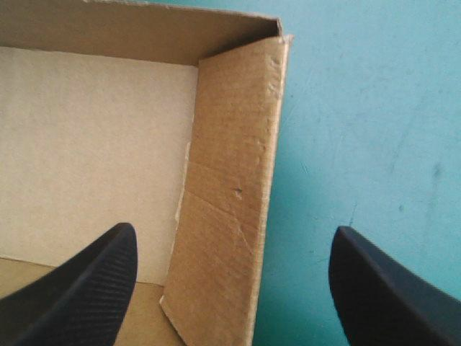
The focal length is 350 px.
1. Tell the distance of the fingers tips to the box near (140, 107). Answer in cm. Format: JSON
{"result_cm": 19.1}
